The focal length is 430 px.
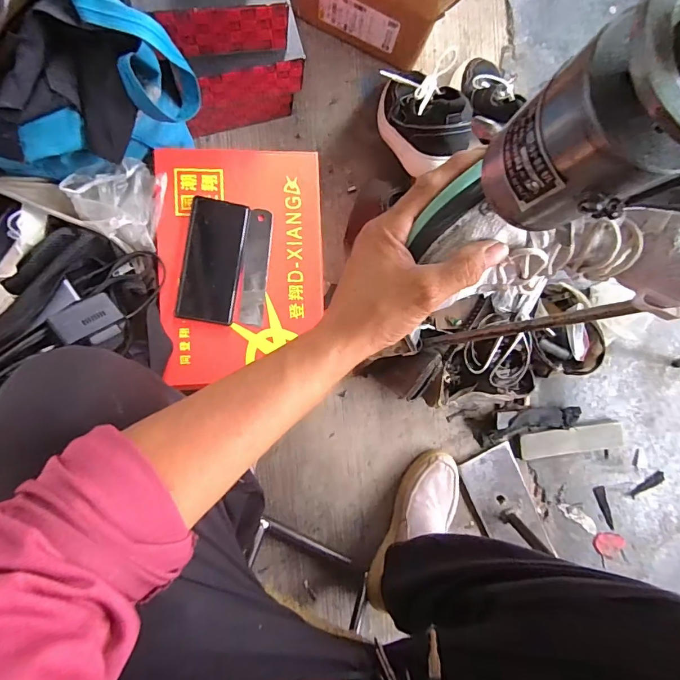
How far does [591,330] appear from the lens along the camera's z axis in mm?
692

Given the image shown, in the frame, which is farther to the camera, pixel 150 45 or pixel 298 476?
pixel 298 476

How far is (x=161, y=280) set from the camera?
575mm

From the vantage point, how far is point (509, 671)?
1.320 feet

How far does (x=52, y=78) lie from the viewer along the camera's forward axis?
0.47 m

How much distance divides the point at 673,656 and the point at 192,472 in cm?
41.0

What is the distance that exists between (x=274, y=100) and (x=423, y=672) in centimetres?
73.8

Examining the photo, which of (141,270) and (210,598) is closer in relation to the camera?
(210,598)

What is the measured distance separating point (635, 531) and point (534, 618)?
1.771 feet

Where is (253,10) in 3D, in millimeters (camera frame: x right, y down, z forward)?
(-98, -370, 482)

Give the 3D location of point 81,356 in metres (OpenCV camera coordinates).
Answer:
(-0.195, 0.012, 0.324)

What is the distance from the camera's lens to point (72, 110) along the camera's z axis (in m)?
0.48

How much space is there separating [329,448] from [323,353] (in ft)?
1.55

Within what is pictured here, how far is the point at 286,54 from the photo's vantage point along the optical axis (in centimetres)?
55.8

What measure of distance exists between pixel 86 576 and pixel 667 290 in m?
0.40

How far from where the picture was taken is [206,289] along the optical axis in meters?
0.58

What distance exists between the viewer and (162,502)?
244 mm

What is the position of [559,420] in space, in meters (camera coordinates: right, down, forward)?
(0.400, 0.147, 0.783)

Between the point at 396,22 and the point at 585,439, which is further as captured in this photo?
the point at 585,439

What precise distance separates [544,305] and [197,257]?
56.0 cm

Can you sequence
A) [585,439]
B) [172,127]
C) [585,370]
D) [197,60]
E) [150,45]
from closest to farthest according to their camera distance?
[150,45] → [197,60] → [172,127] → [585,370] → [585,439]

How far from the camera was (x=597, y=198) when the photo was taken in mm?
172

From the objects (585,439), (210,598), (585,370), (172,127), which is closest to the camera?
(210,598)
